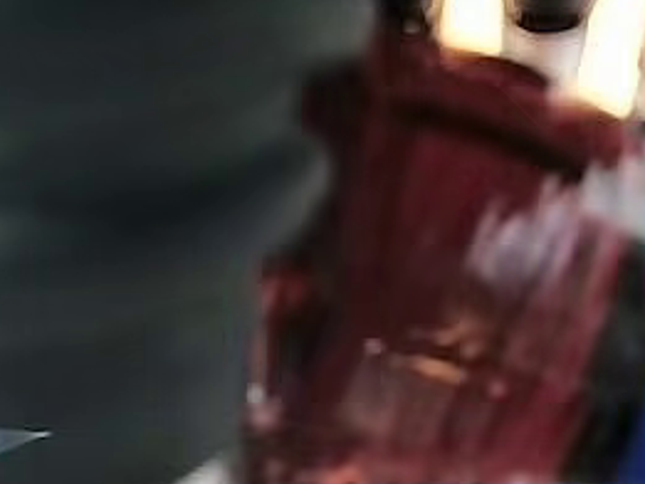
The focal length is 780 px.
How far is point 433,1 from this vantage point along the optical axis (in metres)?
0.103

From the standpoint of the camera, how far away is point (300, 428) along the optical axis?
0.268ft

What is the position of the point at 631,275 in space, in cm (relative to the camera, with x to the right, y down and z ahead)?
(3.3, 0.3, 8.0)

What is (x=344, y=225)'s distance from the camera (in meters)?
0.081

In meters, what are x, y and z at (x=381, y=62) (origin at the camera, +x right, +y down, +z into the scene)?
(0.006, -0.018, 0.086)

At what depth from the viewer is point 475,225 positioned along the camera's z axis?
8.1 centimetres

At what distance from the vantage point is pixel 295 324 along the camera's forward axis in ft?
0.268

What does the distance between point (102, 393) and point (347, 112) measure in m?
0.039

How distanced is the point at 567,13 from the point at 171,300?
0.076 meters

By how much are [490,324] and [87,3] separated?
0.154 feet

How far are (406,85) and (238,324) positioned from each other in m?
0.035

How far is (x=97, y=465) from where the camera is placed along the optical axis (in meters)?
0.062

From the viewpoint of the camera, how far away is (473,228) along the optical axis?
0.081m

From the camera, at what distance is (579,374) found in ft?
0.258

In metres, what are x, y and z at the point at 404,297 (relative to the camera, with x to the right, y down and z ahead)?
(0.008, 0.006, 0.080)

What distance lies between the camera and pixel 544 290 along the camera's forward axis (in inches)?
3.14

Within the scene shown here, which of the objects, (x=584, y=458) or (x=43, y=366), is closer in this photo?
(x=43, y=366)

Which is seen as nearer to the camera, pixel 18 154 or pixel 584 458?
pixel 18 154

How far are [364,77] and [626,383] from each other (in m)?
0.042

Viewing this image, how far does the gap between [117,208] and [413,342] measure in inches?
1.40
